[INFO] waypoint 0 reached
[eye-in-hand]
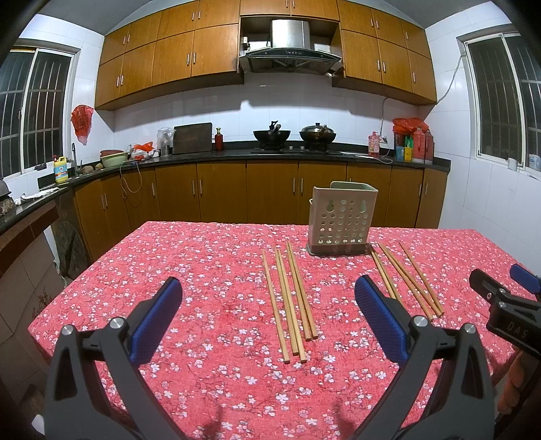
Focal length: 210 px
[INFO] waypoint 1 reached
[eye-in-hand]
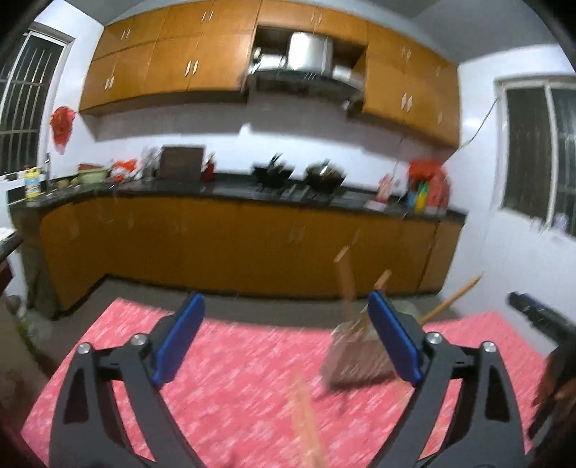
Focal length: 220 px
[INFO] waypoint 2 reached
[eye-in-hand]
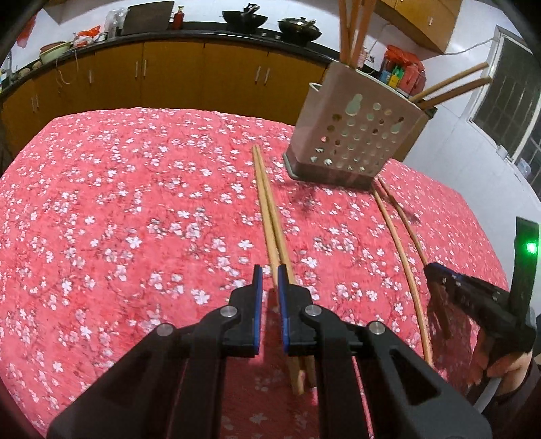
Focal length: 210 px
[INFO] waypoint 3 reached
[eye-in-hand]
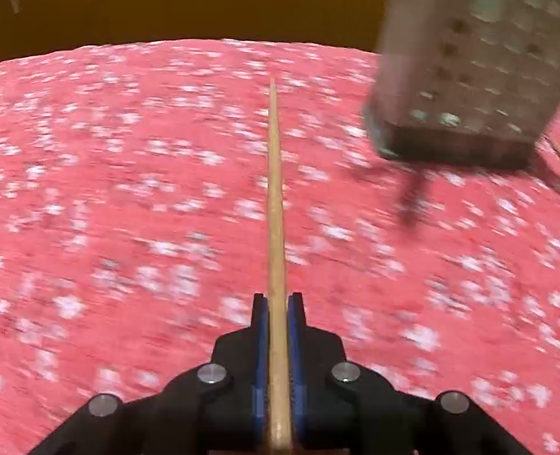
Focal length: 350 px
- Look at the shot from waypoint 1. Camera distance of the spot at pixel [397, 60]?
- 50 inches
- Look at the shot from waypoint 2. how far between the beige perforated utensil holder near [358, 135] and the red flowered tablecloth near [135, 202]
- 9 inches
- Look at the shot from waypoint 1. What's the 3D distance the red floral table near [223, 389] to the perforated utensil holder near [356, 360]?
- 8 inches
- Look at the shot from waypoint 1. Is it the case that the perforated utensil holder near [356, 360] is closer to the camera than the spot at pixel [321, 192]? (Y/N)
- Y
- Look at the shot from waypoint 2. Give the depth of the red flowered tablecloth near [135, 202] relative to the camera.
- 6 inches
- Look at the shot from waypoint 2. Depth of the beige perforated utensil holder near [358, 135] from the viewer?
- 8 inches
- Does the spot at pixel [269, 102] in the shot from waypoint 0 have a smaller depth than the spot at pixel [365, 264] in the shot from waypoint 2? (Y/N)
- N
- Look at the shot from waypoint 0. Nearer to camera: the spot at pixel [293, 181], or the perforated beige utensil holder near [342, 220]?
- The perforated beige utensil holder near [342, 220]
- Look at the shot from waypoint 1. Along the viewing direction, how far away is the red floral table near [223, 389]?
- 11 inches
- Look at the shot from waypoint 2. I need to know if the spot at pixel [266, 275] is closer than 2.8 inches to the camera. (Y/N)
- N
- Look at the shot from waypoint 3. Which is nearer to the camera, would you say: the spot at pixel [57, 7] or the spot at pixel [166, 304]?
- The spot at pixel [166, 304]
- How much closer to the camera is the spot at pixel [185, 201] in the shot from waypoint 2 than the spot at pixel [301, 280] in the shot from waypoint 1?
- 54 inches
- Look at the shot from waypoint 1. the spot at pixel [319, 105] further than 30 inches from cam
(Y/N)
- Y
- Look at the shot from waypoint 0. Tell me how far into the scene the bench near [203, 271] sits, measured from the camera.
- 14 inches
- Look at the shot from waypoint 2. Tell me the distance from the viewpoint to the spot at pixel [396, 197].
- 12 inches
